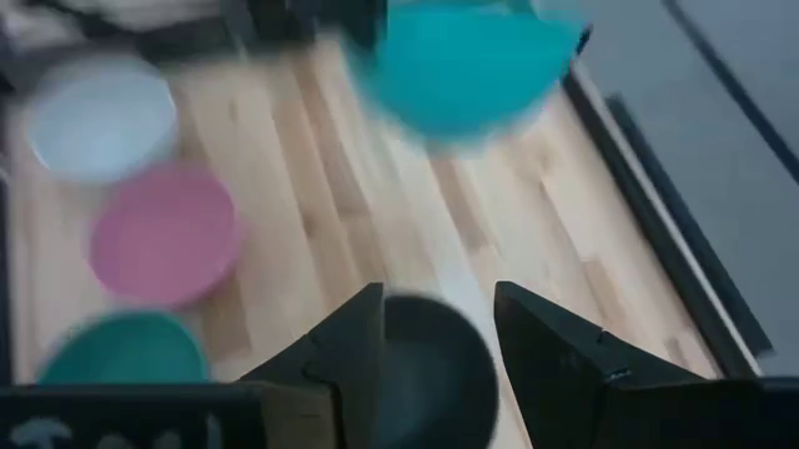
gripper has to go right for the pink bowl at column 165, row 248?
no
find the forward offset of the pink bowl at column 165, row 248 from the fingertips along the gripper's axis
31.8 centimetres
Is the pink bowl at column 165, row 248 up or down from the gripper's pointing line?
down
